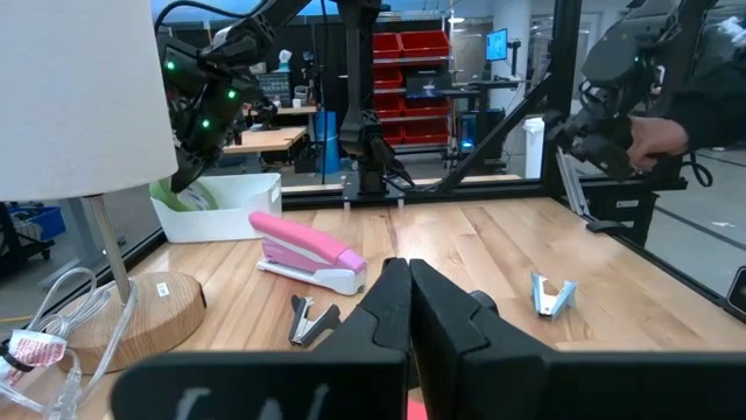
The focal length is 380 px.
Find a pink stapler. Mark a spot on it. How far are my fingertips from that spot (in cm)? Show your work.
Where the fingertips would meet: at (411, 279), depth ≈ 11.0 cm
Pink stapler: at (307, 256), depth ≈ 47.4 cm
Ahead = object depth - fingertip depth = 47.4 - 11.0 = 36.4 cm
Right of the fingertips ≈ -9.7 cm
Down from the fingertips ≈ 3.4 cm
Total distance = √(ahead² + right² + down²) = √(36.4² + (-9.7)² + 3.4²) = 37.8 cm
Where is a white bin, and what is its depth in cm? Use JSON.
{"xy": [205, 223], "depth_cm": 61.6}
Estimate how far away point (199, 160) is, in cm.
54.2
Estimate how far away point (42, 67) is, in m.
0.27
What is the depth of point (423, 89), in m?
4.68
